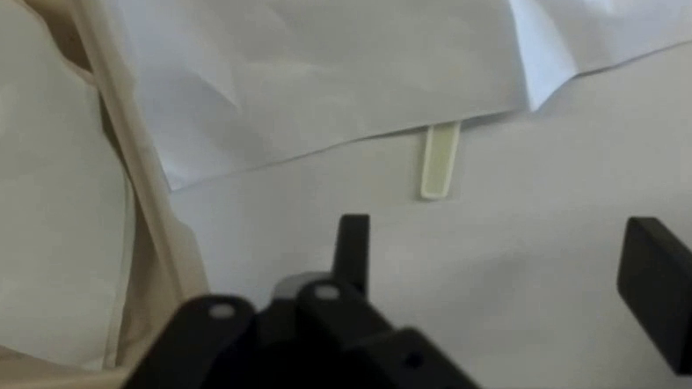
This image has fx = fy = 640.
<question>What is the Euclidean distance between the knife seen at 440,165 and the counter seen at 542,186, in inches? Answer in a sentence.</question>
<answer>In the real scene, the knife seen at 440,165 and the counter seen at 542,186 are separated by 1.4 inches, point to point.</answer>
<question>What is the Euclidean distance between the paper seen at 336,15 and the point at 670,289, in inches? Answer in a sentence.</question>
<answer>In the real scene, the paper seen at 336,15 and the point at 670,289 are separated by 4.4 inches, point to point.</answer>
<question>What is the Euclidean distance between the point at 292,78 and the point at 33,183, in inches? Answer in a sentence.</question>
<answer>In the real scene, the point at 292,78 and the point at 33,183 are separated by 3.4 inches, point to point.</answer>
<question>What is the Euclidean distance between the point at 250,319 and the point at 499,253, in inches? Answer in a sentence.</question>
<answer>In the real scene, the point at 250,319 and the point at 499,253 are separated by 5.0 inches, point to point.</answer>
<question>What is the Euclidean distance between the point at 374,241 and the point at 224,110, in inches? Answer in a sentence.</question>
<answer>In the real scene, the point at 374,241 and the point at 224,110 are separated by 2.6 inches, point to point.</answer>
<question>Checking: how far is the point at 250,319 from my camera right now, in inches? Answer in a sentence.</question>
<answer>Along the camera's viewing axis, the point at 250,319 is 4.5 inches out.</answer>
